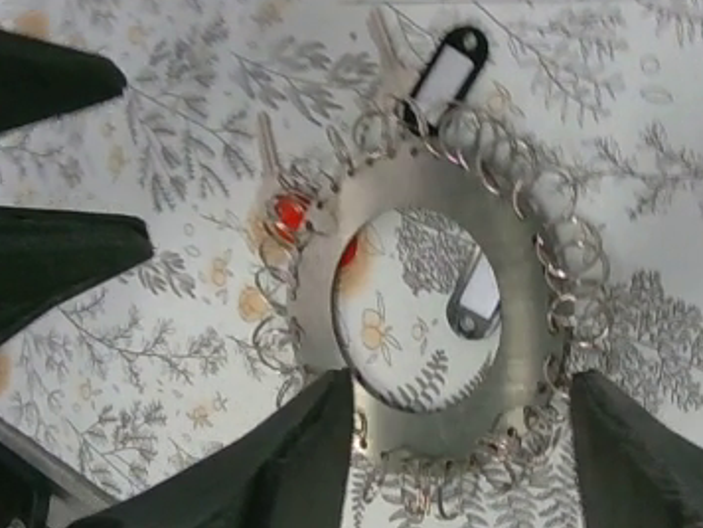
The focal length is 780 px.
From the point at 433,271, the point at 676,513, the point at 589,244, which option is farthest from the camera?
the point at 433,271

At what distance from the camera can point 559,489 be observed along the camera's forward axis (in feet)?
0.95

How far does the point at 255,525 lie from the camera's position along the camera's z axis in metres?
0.08

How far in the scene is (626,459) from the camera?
0.315 ft

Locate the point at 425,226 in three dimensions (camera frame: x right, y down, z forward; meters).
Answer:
(0.031, -0.016, 0.324)

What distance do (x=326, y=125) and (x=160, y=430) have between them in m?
0.19

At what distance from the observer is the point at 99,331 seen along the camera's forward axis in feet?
1.51

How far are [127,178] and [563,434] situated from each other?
27.7 cm

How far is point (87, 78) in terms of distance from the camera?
0.21 meters

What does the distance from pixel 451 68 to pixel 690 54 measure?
0.313 feet

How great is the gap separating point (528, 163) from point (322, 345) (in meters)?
0.13

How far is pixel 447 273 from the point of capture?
319mm

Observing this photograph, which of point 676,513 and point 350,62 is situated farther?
point 350,62

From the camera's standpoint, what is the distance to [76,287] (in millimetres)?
204

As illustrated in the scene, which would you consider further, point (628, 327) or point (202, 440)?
point (202, 440)

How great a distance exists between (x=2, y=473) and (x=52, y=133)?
210 millimetres

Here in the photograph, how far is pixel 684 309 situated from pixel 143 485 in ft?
1.03

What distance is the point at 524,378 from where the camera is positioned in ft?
0.96

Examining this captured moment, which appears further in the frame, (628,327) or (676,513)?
(628,327)

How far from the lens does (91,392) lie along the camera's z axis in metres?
0.47

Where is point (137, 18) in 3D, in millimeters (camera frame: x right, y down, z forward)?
(-112, -130, 434)

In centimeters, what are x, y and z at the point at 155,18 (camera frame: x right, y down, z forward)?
(-10.1, -12.8, 42.6)

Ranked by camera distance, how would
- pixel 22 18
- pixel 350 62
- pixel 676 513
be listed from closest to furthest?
pixel 676 513 < pixel 350 62 < pixel 22 18
